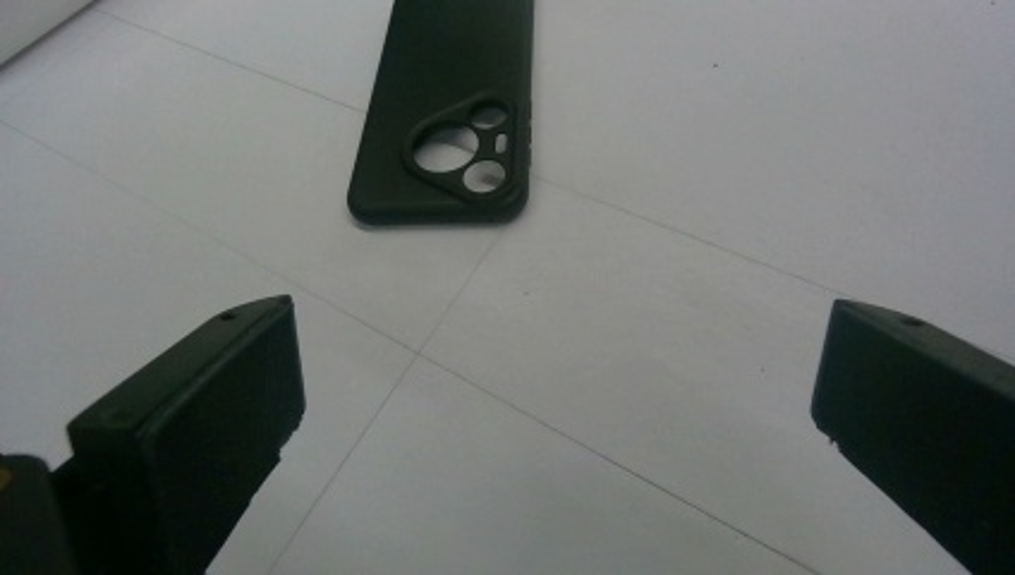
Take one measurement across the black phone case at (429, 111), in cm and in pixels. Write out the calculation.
Real size: about 7.7 cm
Edge pixels: (369, 110), (529, 114)
Apparent size = sqrt((529 - 369)^2 + (114 - 110)^2) = 160 px
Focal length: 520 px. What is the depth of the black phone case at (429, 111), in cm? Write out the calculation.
Depth = focal length * real size / apparent size = 520 * 7.7 / 160 = 25.0 cm
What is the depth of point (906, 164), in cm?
21.2
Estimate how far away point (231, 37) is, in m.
0.306
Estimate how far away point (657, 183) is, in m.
0.221
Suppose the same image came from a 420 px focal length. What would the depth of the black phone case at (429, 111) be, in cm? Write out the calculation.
Depth = focal length * real size / apparent size = 420 * 7.7 / 160 = 20.2 cm
